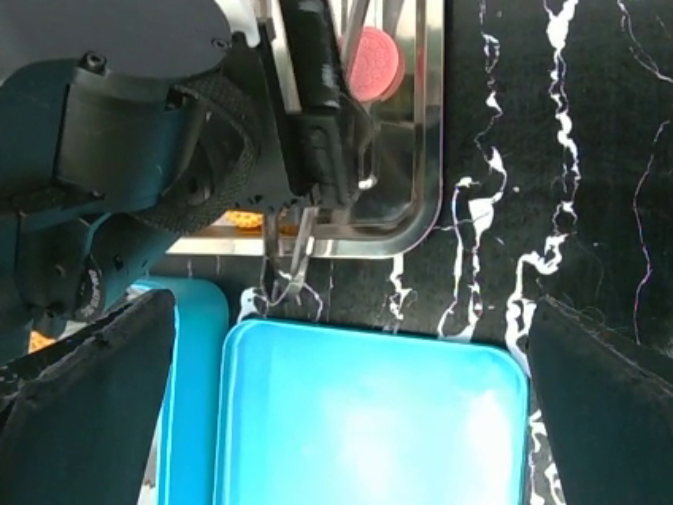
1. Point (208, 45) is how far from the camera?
The camera is 16.7 cm from point (208, 45).
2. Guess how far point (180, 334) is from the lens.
Depth: 36.2 cm.
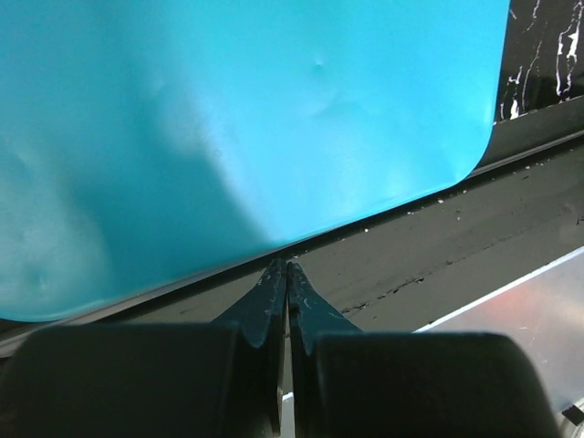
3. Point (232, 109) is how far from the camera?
The camera is 9.8 cm from point (232, 109).
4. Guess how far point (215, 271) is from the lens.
Depth: 21.2 cm.
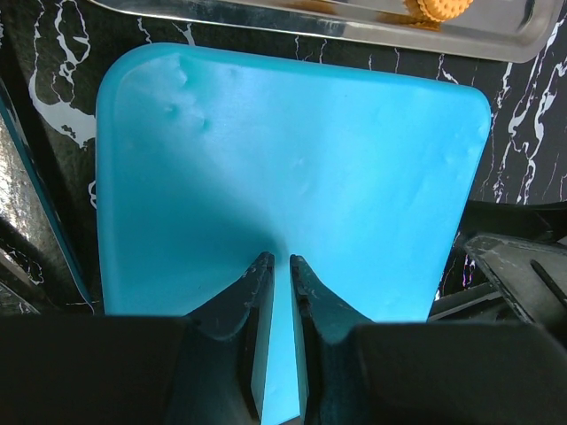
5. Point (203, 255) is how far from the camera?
The camera is 14.0 cm from point (203, 255).
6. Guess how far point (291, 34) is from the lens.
Depth: 18.4 cm.
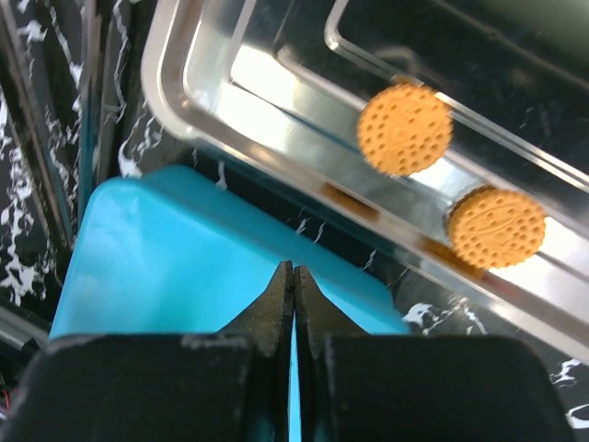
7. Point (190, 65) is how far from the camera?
The camera is 20.9 cm from point (190, 65).
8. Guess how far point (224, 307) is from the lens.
Depth: 18.7 cm.
